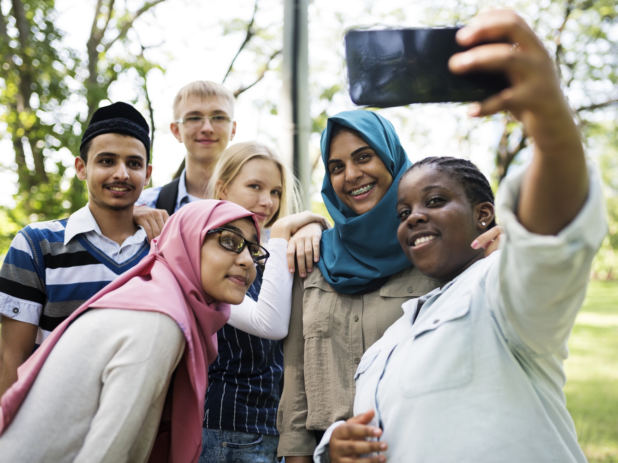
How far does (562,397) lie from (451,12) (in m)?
10.6

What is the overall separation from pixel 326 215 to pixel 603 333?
10.6 m

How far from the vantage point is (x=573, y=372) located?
11.8 meters

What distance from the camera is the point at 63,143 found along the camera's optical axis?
7.85 metres

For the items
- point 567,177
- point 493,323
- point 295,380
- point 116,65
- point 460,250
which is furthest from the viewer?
point 116,65

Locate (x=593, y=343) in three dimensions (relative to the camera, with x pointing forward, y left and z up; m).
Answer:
(14.75, -8.49, -3.33)

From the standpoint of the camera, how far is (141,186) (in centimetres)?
268

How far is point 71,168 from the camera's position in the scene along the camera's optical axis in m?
8.19

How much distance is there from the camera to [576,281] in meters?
1.15

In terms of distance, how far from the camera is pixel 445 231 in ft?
5.83

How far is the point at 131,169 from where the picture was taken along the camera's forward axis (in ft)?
8.57

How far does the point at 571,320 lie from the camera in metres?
1.26

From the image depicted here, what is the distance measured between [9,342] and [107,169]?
92 cm

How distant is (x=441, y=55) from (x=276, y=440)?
1914mm

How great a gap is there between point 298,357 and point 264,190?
3.52ft

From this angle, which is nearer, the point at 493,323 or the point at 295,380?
the point at 493,323

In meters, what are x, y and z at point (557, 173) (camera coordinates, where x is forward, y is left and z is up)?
(1.10, -0.55, 0.13)

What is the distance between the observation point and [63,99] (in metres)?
8.00

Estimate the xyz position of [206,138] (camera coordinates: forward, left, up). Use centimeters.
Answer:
(373, 76, 69)

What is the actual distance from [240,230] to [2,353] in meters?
1.23

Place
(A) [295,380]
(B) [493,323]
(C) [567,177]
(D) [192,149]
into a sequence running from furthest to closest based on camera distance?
1. (D) [192,149]
2. (A) [295,380]
3. (B) [493,323]
4. (C) [567,177]

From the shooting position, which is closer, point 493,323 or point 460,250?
point 493,323

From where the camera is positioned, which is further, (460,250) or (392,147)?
(392,147)
